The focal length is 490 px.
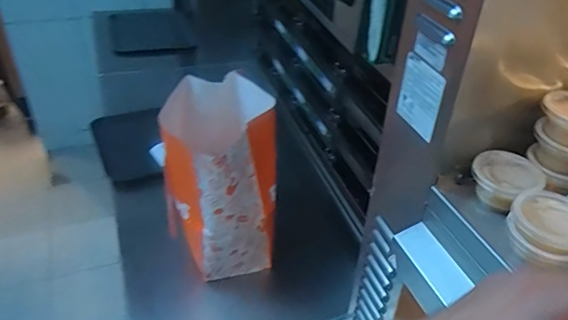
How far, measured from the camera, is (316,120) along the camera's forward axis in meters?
1.222

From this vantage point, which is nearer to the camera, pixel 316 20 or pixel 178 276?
pixel 178 276

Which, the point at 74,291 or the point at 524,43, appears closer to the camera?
the point at 524,43

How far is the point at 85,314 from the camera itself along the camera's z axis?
1.777 meters

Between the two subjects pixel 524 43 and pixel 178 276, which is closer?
pixel 524 43

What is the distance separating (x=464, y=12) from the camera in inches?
16.79

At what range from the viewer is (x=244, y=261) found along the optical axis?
0.952 metres

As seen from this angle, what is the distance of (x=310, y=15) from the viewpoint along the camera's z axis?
4.060 ft

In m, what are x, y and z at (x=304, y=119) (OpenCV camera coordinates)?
(0.058, -0.107, 1.291)

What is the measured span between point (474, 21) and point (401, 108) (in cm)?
14.8

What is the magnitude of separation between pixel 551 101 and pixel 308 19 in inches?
32.86

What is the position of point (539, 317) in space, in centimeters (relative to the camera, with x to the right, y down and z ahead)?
(12.7, 7.8, 22.9)

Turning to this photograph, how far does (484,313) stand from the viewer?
245 millimetres

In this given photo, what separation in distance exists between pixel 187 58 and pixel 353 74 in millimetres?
890

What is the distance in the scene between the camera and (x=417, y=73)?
0.516m

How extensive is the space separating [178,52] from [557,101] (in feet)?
4.716

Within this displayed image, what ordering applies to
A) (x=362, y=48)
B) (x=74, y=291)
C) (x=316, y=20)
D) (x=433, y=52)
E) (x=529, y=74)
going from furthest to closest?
(x=74, y=291) > (x=316, y=20) > (x=362, y=48) > (x=529, y=74) > (x=433, y=52)

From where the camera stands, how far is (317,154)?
4.074 ft

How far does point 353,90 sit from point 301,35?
0.880 feet

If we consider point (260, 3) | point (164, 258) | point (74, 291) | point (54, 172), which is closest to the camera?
point (164, 258)

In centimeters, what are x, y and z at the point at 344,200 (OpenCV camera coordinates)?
(15.1, 10.0, 118.4)

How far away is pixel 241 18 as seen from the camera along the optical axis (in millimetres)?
1591

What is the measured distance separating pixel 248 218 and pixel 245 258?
4.11 inches
